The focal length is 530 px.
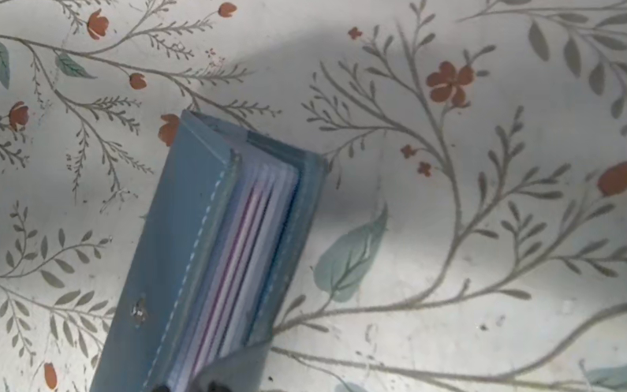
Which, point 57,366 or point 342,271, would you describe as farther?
point 57,366

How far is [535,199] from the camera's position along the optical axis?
0.169 meters

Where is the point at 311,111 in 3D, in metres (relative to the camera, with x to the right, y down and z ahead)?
(-0.002, -0.028, 0.183)

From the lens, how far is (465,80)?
6.79 inches

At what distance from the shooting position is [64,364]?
0.671 feet

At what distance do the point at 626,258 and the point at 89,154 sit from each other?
177 millimetres

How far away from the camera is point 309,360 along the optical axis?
18.4cm

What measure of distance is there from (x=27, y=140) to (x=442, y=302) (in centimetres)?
17.1

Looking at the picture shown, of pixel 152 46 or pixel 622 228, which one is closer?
pixel 622 228

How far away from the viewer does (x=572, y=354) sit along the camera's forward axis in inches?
6.63

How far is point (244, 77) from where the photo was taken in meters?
0.188

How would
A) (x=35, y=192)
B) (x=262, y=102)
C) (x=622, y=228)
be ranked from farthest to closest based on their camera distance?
(x=35, y=192), (x=262, y=102), (x=622, y=228)

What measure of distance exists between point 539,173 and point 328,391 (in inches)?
3.47

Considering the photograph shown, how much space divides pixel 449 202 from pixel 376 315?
0.130ft

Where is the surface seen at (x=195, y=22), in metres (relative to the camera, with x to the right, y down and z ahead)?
(-0.045, -0.062, 0.192)

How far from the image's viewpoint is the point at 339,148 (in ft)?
0.594

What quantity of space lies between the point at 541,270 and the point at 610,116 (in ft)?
0.144

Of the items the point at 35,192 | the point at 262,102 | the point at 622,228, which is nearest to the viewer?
the point at 622,228

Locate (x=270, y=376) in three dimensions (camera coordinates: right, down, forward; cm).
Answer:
(-1.6, 5.5, 18.7)

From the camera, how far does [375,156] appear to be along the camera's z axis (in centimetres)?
17.9

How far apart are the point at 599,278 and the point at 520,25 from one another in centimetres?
6.8

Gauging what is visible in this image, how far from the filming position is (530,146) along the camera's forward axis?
16.9 centimetres

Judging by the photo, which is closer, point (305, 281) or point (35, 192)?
point (305, 281)
